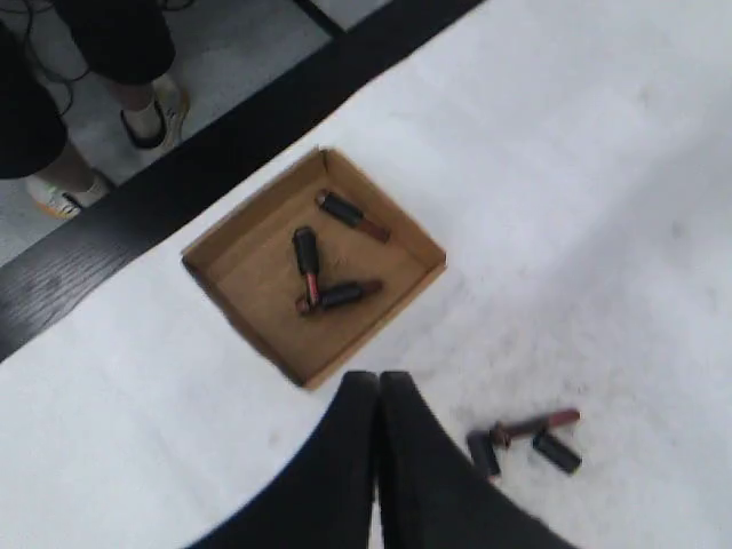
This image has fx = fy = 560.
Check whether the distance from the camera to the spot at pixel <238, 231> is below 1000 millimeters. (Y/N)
Y
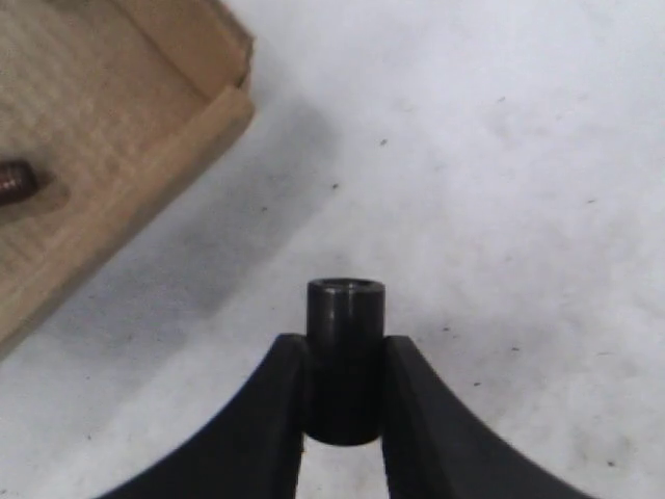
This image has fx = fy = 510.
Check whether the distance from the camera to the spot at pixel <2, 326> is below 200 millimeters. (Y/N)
Y
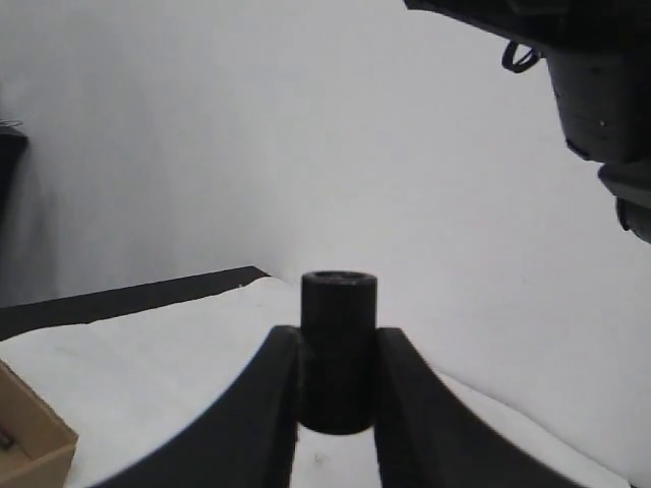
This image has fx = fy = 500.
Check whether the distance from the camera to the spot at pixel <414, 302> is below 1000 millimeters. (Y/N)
Y
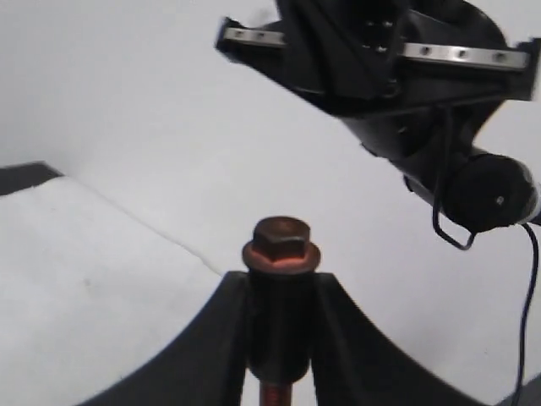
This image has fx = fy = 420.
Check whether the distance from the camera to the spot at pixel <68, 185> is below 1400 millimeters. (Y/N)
Y
